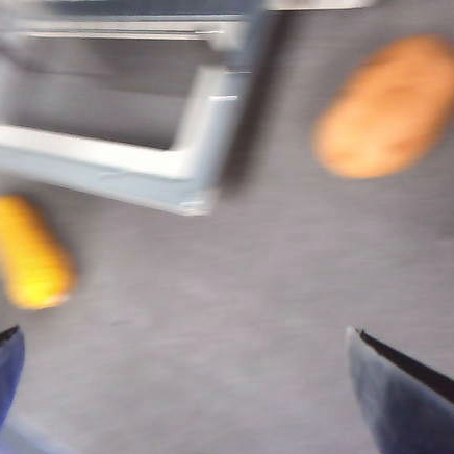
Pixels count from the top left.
### Give the lateral move that would center the gripper on the potato. [inches]
Right 4.6 inches

### Give the lateral move that would center the gripper on the yellow corn cob. [inches]
Left 5.4 inches

### Would the gripper still be short of the potato after advancing 3.2 inches in the direction it points? Return a boolean.
True

### Vertically, in the tool's frame, how far is it from the tool tip's line to the potato? [inches]
Up 2.1 inches

### Measured only along the gripper's pointing direction, how far away from the fingertips is the yellow corn cob? [inches]
10.2 inches

